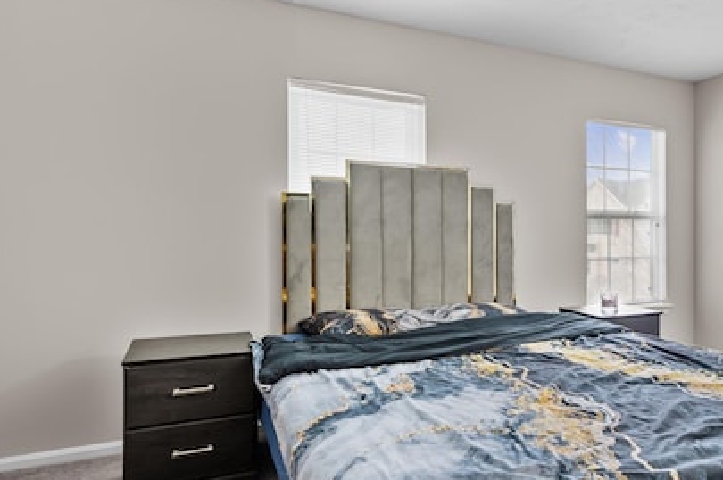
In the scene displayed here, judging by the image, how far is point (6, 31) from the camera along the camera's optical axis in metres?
2.67

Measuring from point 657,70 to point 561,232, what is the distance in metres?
1.64

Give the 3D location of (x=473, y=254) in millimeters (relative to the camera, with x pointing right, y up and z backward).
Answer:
(736, -92, -3248)

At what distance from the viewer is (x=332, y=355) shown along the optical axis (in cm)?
213

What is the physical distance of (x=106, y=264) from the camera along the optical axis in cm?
279

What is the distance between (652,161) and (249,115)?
3346 mm

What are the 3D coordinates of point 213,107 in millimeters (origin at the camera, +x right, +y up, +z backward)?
(-793, 726, -2950)

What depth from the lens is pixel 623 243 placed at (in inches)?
159

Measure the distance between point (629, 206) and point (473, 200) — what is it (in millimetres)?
1684

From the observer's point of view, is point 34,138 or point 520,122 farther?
point 520,122

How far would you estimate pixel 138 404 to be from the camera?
7.31 ft

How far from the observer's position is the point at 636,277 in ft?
13.4

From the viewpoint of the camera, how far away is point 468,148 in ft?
11.3

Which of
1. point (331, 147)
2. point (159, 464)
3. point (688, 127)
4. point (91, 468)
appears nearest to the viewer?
point (159, 464)

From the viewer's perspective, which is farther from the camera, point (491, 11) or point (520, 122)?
point (520, 122)

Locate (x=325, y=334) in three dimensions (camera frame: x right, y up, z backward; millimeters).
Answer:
(-158, -460, -2546)

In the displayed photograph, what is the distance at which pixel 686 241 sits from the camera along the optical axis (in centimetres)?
418

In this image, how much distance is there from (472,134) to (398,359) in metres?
1.90

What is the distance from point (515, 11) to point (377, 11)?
83 cm

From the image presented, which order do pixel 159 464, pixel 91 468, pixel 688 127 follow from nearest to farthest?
pixel 159 464 → pixel 91 468 → pixel 688 127

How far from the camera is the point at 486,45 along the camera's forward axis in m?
3.53

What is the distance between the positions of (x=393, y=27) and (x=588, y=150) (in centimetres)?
181
